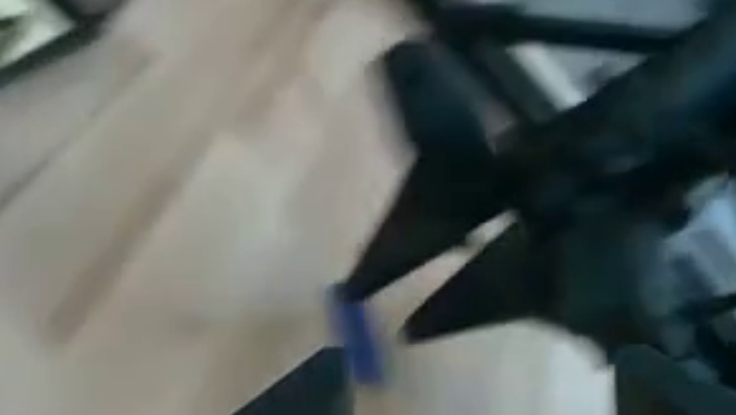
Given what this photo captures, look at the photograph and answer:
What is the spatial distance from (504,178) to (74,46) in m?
0.186

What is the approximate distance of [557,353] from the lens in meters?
0.521

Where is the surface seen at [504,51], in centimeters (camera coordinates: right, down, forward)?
(11.5, -13.0, 68.8)

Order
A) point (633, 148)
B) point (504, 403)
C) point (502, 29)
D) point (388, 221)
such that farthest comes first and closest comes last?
point (502, 29), point (504, 403), point (388, 221), point (633, 148)

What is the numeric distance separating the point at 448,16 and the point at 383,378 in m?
0.356

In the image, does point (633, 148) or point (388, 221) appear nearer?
point (633, 148)

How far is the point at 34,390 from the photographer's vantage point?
0.256m

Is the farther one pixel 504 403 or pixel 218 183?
pixel 504 403

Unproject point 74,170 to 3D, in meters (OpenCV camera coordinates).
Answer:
(-0.110, -0.013, 0.315)

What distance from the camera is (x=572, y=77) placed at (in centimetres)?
77.5

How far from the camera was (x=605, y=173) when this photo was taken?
0.313 m

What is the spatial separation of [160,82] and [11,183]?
0.341 feet

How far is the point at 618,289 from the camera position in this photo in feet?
0.950

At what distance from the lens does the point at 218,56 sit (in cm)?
42.3

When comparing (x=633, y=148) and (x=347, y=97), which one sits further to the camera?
(x=347, y=97)

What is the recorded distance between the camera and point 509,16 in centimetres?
64.8

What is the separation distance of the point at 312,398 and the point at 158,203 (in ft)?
0.858

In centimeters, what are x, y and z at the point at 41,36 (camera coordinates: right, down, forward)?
(-12.8, -6.7, 33.3)

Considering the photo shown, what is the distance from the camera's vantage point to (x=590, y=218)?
320 millimetres

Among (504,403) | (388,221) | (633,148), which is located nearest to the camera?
(633,148)

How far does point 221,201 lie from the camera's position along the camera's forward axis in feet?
1.200

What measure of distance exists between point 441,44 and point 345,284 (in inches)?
13.66
